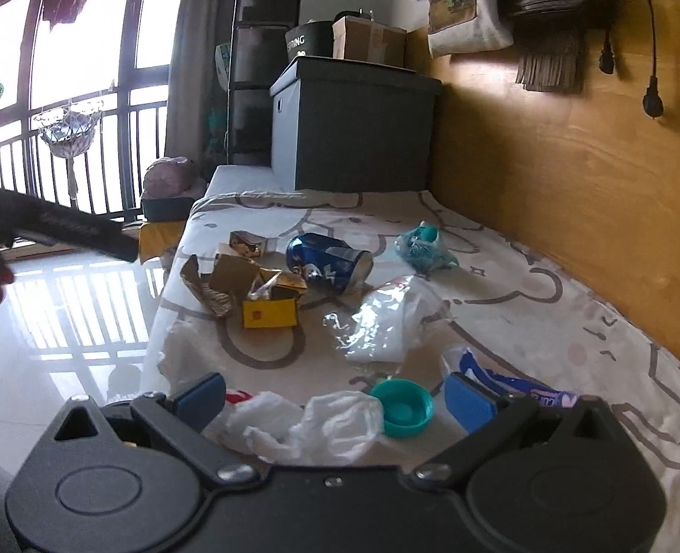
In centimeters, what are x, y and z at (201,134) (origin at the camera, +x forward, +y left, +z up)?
(172.9, 79.9, 83.0)

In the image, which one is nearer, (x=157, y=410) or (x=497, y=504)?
(x=497, y=504)

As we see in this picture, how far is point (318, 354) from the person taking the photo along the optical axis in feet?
1.022

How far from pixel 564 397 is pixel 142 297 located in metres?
1.616

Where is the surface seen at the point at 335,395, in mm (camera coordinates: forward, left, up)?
(198, 2, -73)

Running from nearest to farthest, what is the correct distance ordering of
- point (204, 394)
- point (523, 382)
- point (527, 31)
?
point (204, 394), point (523, 382), point (527, 31)

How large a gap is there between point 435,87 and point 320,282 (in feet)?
2.186

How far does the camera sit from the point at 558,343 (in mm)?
339

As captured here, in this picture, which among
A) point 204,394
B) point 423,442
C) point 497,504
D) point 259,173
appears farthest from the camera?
point 259,173

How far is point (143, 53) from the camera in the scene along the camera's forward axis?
5.016ft

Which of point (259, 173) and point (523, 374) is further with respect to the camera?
point (259, 173)

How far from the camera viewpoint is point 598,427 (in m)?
0.064

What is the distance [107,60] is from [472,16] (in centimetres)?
222.0

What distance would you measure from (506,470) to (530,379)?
0.289m

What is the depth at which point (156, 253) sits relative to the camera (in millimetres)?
1493

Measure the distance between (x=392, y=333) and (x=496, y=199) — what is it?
1.616ft

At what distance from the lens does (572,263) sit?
0.475 m

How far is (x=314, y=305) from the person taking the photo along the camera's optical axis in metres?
0.387

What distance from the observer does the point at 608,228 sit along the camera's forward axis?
395 mm

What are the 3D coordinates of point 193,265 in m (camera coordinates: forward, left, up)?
(0.346, 0.159, 0.013)

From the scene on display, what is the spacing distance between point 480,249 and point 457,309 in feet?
0.800

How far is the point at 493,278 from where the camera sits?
1.603ft

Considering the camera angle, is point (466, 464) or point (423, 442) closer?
point (466, 464)
